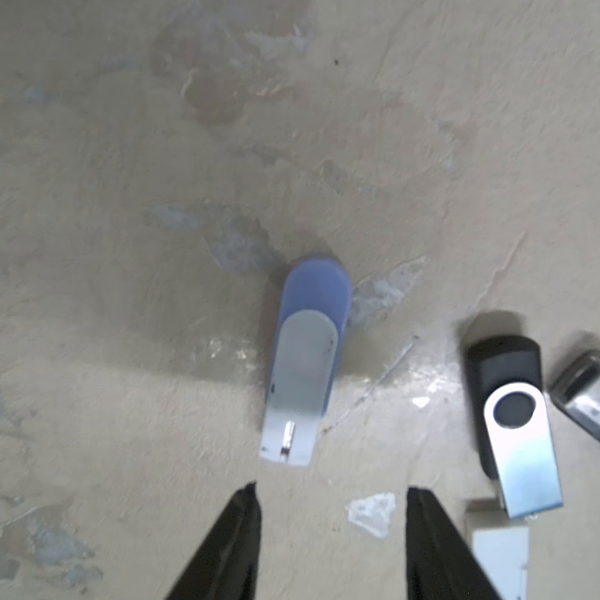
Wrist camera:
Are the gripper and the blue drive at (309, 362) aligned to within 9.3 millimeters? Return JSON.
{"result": false}
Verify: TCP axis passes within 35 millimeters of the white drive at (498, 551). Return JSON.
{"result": false}
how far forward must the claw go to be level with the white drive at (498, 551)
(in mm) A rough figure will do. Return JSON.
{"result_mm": 19}
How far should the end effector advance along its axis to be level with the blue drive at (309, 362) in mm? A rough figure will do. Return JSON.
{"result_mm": 28}
